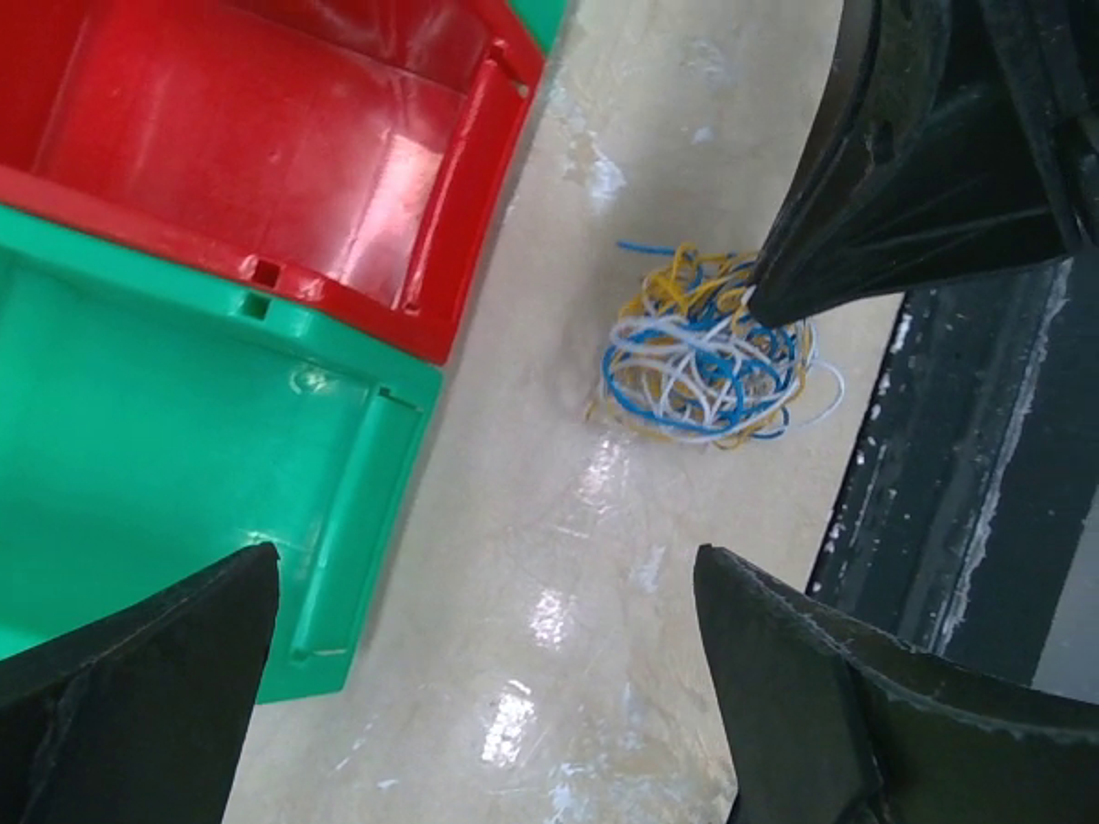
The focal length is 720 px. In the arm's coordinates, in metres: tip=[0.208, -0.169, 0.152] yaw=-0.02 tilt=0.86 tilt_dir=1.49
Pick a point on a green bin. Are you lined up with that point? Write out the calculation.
Green bin: pixel (111, 461)
Going straight down, the gripper lands at: (474, 512)
Gap right in the picture ≈ -0.137 m
Gap up in the picture ≈ 0.019 m
Picture right, in the arm's axes = (cos(yaw), sin(yaw)) = (cos(-0.02), sin(-0.02)) = (1.000, -0.020)
Picture up, in the arm's axes = (-sin(yaw), cos(yaw)) = (0.020, 1.000)
Move = gap right · picture right + gap up · picture up = -0.137 · (1.000, -0.020) + 0.019 · (0.020, 1.000) = (-0.137, 0.022) m
Goal = tip + move = (0.208, -0.169) + (-0.137, 0.022) = (0.071, -0.147) m
Distance to move = √((-0.137)² + 0.022²) = 0.139 m
Lined up (within 0.02 m)? 0.139 ≥ 0.02, so no
